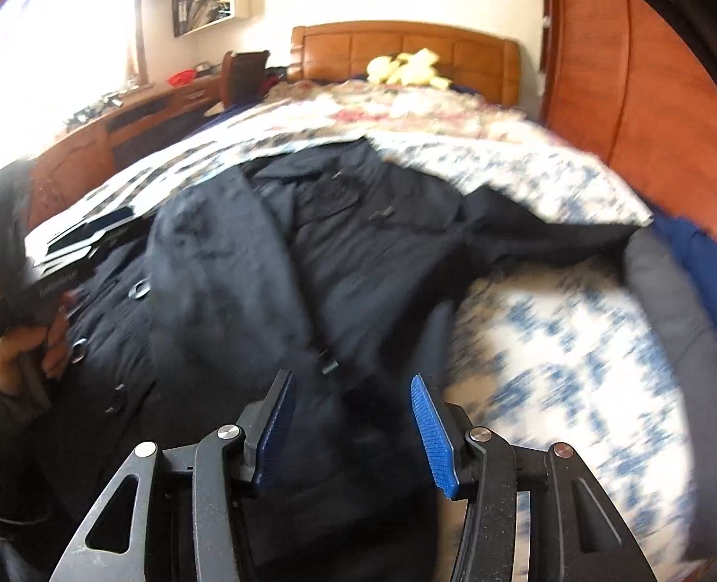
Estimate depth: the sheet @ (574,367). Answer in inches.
7in.

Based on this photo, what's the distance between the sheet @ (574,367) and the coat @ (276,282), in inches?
10in.

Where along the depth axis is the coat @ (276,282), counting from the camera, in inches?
9in.

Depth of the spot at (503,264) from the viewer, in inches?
11in.

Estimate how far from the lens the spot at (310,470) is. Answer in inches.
5in.

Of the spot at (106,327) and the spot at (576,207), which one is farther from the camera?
The spot at (576,207).

